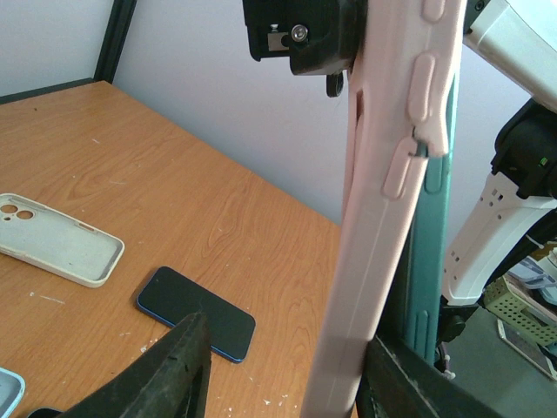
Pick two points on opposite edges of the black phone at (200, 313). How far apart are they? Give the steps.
Real size ≈ 14.4 cm
Endpoints: (147, 284), (250, 342)
Size in the image = sqrt((250 - 147)^2 + (342 - 284)^2) = 118 px
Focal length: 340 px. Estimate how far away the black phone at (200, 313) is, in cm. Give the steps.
Distance = focal length * real size / size in the image = 340 * 14.4 / 118 = 41.5 cm
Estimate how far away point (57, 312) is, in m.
0.339
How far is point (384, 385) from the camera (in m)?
0.071
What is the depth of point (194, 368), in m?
0.082
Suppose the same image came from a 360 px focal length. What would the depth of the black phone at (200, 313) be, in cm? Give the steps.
Distance = focal length * real size / size in the image = 360 * 14.4 / 118 = 43.9 cm
